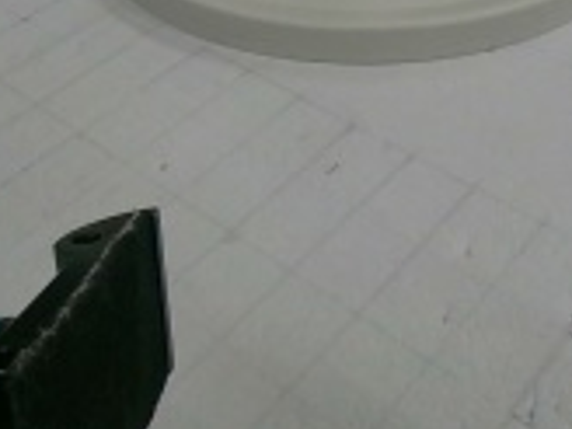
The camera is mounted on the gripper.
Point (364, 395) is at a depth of 15.2 centimetres.
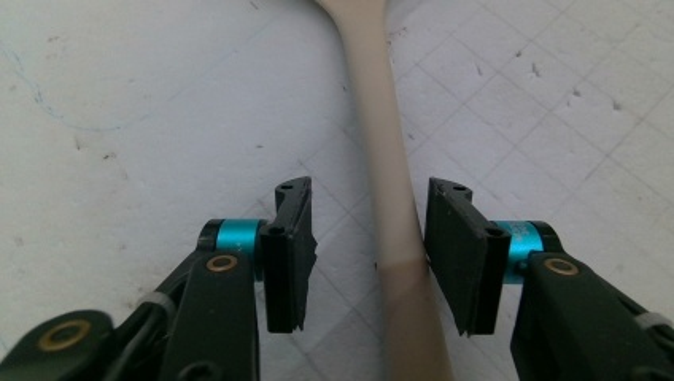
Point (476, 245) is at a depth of 6.9 centimetres.
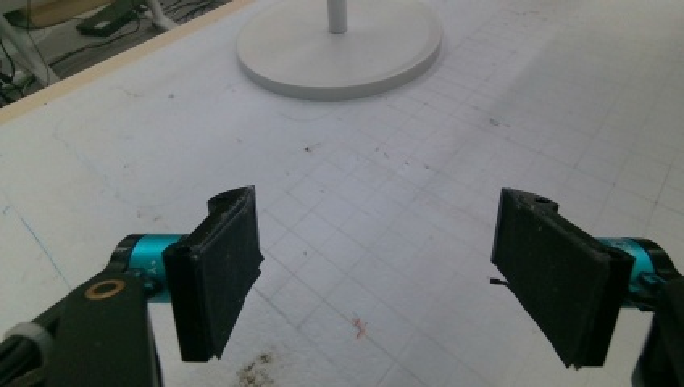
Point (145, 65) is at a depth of 36.7 centimetres.
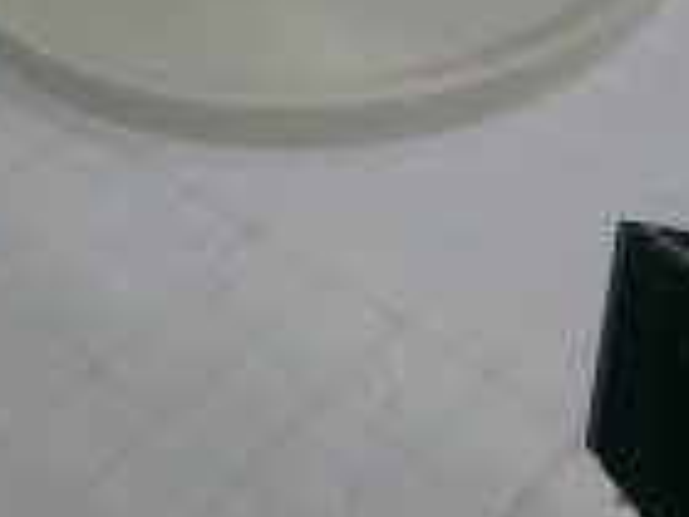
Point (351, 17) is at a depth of 27.2 centimetres.
